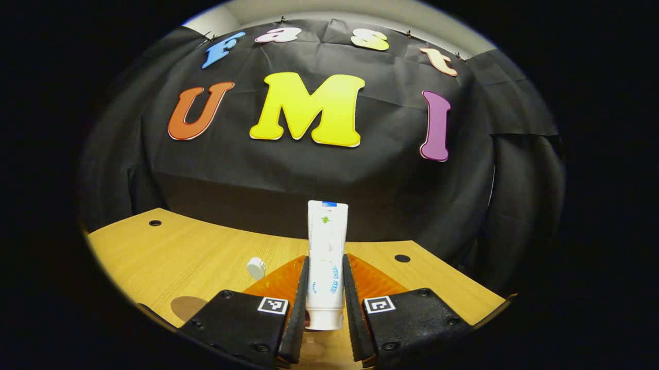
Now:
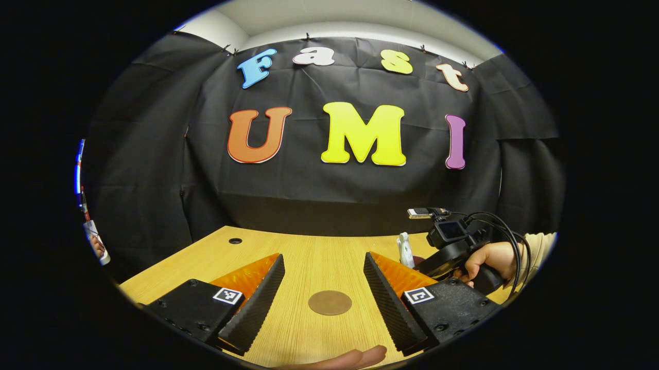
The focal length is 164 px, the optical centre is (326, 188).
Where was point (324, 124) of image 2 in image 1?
[261, 96]
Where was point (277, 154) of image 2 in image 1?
[206, 130]
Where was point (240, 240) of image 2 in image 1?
[159, 223]
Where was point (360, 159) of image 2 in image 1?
[296, 135]
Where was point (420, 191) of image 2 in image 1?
[380, 187]
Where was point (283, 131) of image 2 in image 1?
[219, 105]
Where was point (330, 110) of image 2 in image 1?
[271, 81]
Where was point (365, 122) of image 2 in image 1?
[310, 92]
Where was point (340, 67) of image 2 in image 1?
[301, 42]
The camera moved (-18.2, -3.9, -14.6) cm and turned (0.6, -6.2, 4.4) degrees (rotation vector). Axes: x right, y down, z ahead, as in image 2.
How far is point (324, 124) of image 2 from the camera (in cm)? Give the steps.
Same point in image 1: (261, 96)
Lens distortion: too large to triangulate
Estimated depth ≈ 60.1 cm
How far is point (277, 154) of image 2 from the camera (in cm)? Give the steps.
Same point in image 1: (206, 130)
Lens distortion: too large to triangulate
Estimated depth ≈ 60.3 cm
